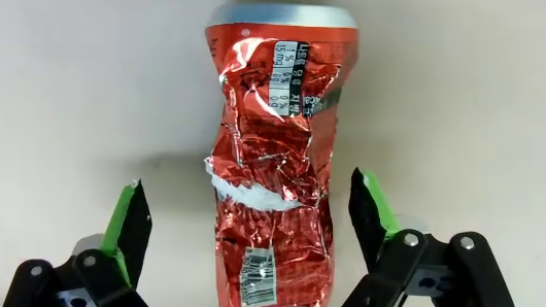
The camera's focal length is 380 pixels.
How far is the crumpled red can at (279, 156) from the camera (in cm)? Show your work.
Physical size ~ 4.2 cm
Edges: (207, 156), (332, 157)
Size in the image = sqrt((332 - 207)**2 + (157 - 156)**2) = 125 px
Depth = focal length * physical size / size in the image = 380 * 4.2 / 125 = 12.8 cm
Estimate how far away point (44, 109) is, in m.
0.164
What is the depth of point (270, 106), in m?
0.108
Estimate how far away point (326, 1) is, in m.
0.146
